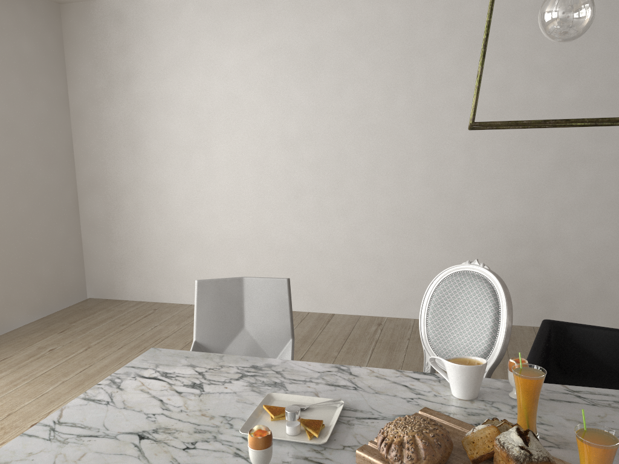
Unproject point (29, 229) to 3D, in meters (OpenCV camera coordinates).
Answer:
(-2.06, -0.02, 3.94)

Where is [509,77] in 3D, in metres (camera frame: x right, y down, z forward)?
(1.27, -0.98, 3.40)

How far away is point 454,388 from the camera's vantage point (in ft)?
4.56

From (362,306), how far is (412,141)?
123cm

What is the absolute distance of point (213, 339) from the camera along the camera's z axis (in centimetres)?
207

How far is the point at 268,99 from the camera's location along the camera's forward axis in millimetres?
3853

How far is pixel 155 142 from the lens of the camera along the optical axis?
416cm

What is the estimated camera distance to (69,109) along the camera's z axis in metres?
4.32

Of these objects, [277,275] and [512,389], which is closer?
[512,389]

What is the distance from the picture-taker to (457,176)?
3583 mm

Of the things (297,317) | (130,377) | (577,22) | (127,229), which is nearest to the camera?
(577,22)

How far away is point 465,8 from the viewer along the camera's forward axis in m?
3.41

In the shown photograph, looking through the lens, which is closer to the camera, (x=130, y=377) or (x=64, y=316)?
(x=130, y=377)

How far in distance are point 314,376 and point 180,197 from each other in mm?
2898

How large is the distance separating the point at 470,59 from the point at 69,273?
3439 mm

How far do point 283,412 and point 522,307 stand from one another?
274 centimetres

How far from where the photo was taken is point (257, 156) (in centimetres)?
395

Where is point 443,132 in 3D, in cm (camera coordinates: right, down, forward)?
(89, -66, 356)

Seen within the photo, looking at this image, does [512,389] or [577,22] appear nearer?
[577,22]

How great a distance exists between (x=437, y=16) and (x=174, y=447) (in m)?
3.15

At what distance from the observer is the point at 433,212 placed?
12.0 ft

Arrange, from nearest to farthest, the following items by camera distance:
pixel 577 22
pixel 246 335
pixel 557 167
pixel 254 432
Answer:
pixel 577 22 < pixel 254 432 < pixel 246 335 < pixel 557 167

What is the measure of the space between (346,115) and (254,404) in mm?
2677
